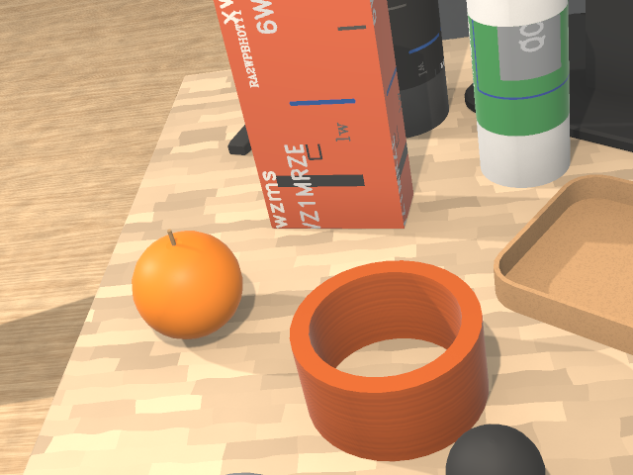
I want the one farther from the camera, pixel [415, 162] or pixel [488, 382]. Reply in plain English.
Between pixel [415, 162] and pixel [488, 382], the greater distance from the camera belongs to pixel [415, 162].
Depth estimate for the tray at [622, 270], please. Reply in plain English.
In camera coordinates, the tray at [622, 270] has a depth of 50.9cm.
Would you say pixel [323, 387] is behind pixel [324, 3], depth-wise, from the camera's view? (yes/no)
No
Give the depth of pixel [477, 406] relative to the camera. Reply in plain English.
The z-distance from the camera to pixel [477, 406] is 44.0cm.
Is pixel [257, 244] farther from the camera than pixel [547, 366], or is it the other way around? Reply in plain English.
Comparing pixel [257, 244] with pixel [547, 366], the object at greater depth is pixel [257, 244].
